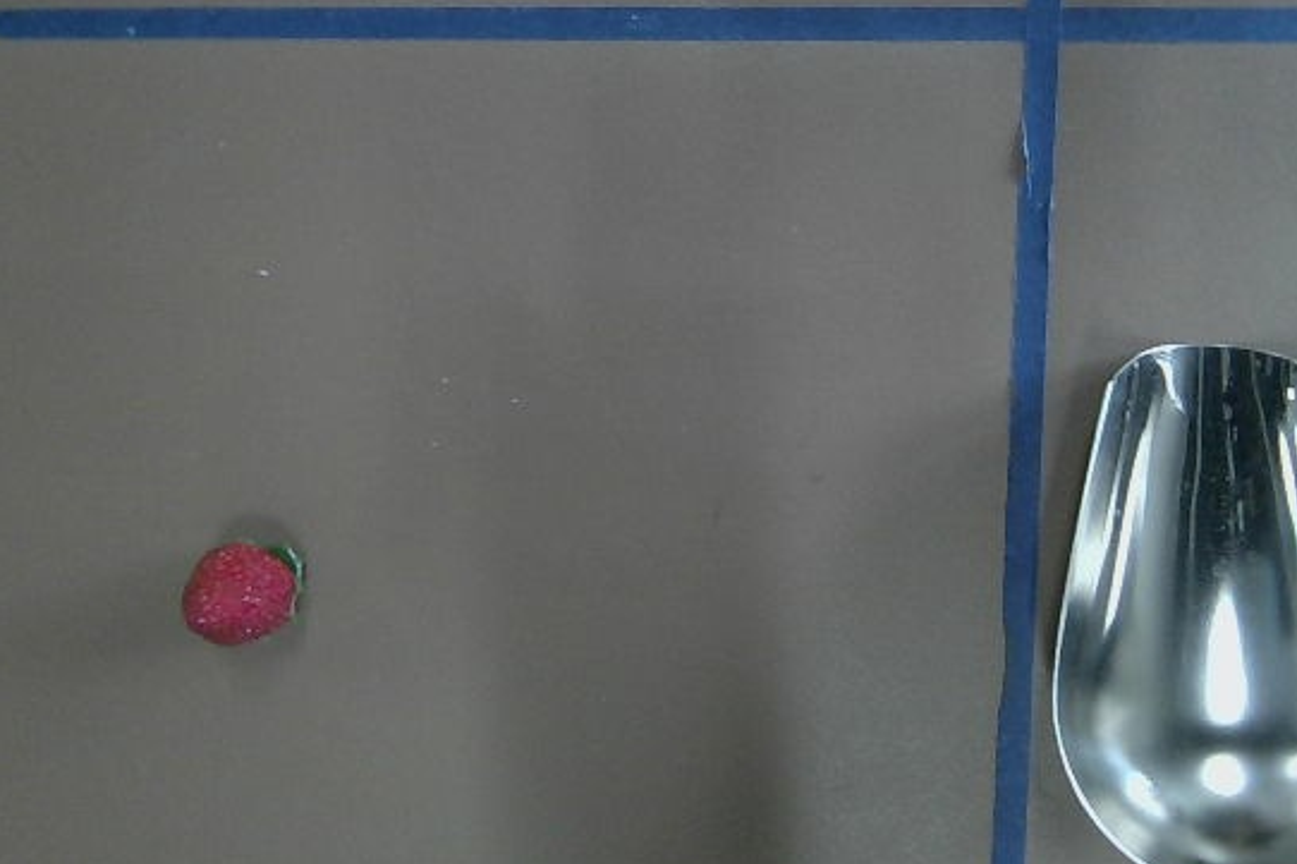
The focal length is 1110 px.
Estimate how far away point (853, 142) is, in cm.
33.8
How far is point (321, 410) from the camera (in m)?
0.355
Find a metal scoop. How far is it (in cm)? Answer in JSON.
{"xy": [1243, 692], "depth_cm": 30.9}
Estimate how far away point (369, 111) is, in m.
0.350
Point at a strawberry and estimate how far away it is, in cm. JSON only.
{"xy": [242, 592], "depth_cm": 33.6}
